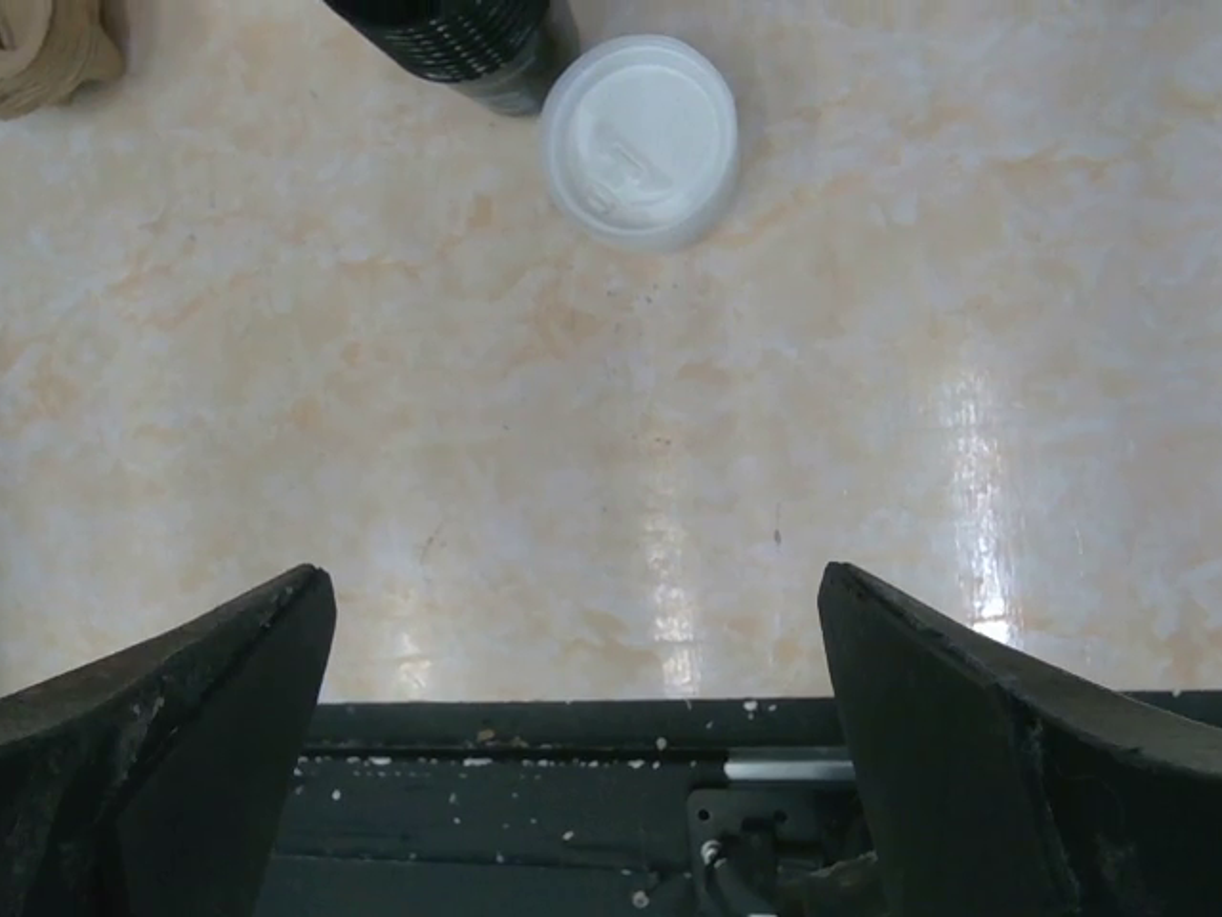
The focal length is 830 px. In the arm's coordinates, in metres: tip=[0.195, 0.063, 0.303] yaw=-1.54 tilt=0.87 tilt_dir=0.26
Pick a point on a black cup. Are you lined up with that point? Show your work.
Black cup: pixel (480, 46)
Spot straight below the gripper: (727, 489)
Error right in the image ≈ -0.092 m
Error up in the image ≈ 0.186 m
Image right, in the arm's axes = (cos(yaw), sin(yaw)) = (cos(-1.54), sin(-1.54)) = (0.031, -1.000)
Image up, in the arm's axes = (-sin(yaw), cos(yaw)) = (1.000, 0.031)
Move = error right × image right + error up × image up = -0.092 × (0.031, -1.000) + 0.186 × (1.000, 0.031) = (0.183, 0.098) m
Target = tip + move = (0.195, 0.063) + (0.183, 0.098) = (0.378, 0.161) m
Length of the move = √(0.183² + 0.098²) = 0.208 m
Lined up (within 0.02 m)? 0.208 ≥ 0.02, so no
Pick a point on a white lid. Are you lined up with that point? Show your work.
White lid: pixel (638, 123)
Spot straight below the gripper: (727, 489)
Error right in the image ≈ -0.040 m
Error up in the image ≈ 0.175 m
Image right, in the arm's axes = (cos(yaw), sin(yaw)) = (cos(-1.54), sin(-1.54)) = (0.031, -1.000)
Image up, in the arm's axes = (-sin(yaw), cos(yaw)) = (1.000, 0.031)
Move = error right × image right + error up × image up = -0.040 × (0.031, -1.000) + 0.175 × (1.000, 0.031) = (0.174, 0.045) m
Target = tip + move = (0.195, 0.063) + (0.174, 0.045) = (0.369, 0.108) m
Length of the move = √(0.174² + 0.045²) = 0.180 m
Lined up (within 0.02 m)? 0.180 ≥ 0.02, so no
